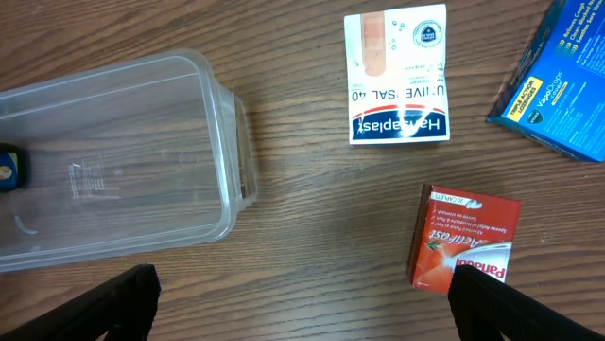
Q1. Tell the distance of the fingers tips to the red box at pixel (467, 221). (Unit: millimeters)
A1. That's about 203 mm.

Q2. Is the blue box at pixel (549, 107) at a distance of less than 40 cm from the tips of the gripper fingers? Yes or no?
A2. yes

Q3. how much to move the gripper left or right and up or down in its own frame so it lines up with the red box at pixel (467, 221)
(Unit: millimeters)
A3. Shift 134 mm right and 69 mm down.

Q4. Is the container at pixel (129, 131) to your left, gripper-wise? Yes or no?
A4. yes

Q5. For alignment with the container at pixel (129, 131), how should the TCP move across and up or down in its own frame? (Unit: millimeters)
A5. It's 184 mm left and 27 mm down.

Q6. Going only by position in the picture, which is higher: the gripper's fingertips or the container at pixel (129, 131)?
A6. The container at pixel (129, 131) is higher in the picture.

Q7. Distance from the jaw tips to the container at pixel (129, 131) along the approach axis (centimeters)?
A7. 23.9 cm.

